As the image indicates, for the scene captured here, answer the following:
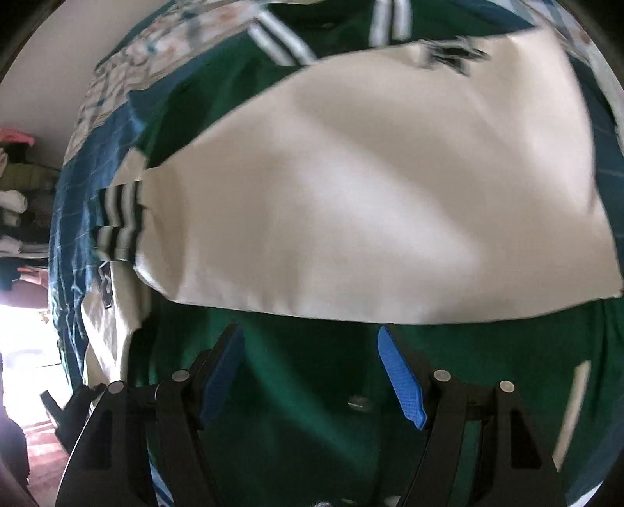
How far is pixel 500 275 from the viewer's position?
4.24 inches

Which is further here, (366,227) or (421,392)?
(366,227)

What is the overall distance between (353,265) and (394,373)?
0.066 metres

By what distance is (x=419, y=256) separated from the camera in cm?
12.4

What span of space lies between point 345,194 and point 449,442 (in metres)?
0.134

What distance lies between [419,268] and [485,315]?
0.170ft

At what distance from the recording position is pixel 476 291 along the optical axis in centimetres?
11.3

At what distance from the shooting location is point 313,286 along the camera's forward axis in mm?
143

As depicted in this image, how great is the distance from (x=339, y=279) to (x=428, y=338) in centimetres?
6.3

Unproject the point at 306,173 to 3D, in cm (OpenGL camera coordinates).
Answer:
(-0.7, 6.1, -14.8)

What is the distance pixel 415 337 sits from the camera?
124 mm

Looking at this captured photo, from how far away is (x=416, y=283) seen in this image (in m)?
0.125

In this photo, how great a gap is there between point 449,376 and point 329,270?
3.52 inches

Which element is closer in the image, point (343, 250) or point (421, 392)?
point (421, 392)

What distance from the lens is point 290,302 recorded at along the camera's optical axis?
0.147 m

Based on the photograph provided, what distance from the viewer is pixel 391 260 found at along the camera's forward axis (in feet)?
0.428

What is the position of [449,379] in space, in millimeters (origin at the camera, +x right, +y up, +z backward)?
(48, -41, -69)

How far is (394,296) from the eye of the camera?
12.9cm

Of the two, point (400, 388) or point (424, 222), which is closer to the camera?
point (400, 388)

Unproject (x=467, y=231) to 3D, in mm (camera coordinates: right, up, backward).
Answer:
(85, 20, -115)

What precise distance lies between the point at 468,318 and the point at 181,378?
145 millimetres
